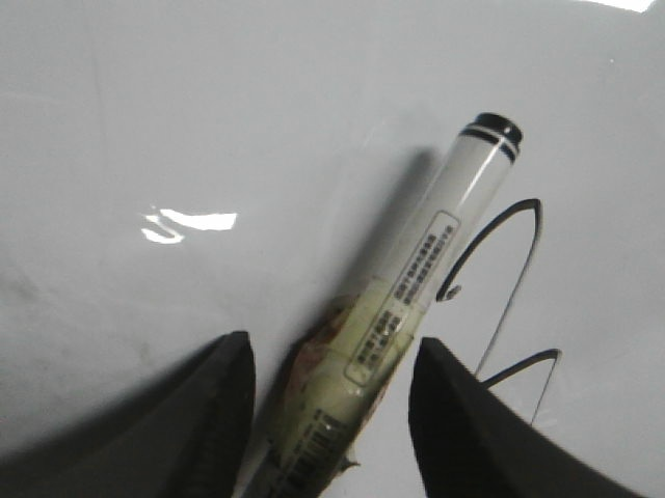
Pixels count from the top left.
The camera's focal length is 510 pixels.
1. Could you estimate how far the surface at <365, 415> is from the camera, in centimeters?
11.0 centimeters.
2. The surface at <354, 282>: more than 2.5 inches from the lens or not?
Yes.
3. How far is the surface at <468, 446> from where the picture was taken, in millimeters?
79 millimeters.
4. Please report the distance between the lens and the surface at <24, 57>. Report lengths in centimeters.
8.6 centimeters.
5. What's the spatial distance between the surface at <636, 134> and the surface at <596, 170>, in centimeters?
2.0 centimeters.
